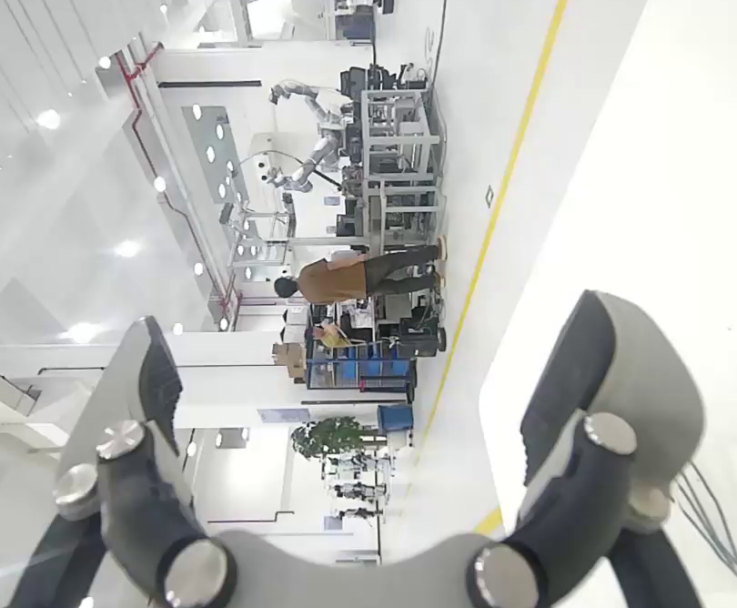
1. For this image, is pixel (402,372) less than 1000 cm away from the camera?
yes
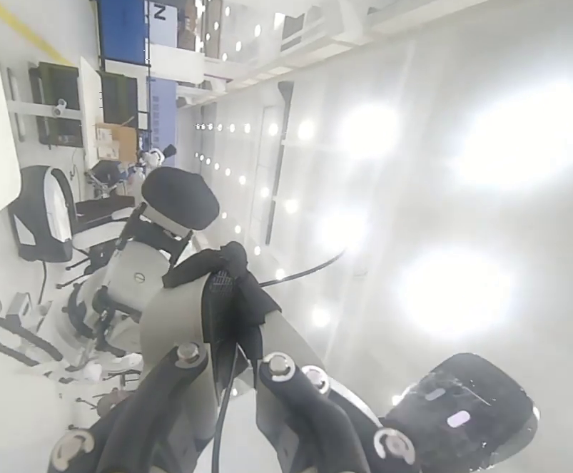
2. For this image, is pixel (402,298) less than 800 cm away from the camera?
yes
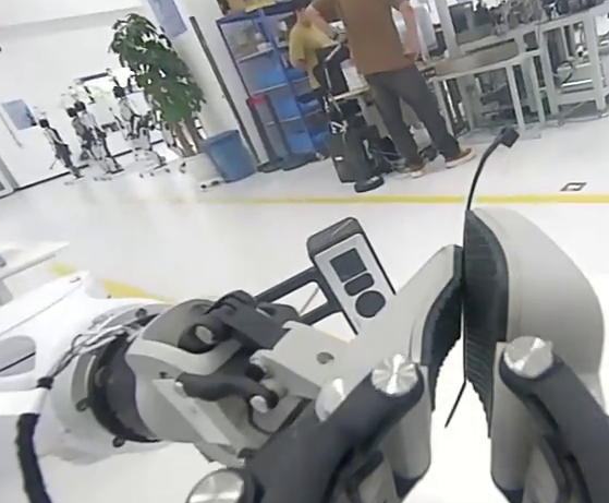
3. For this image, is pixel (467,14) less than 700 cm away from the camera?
yes
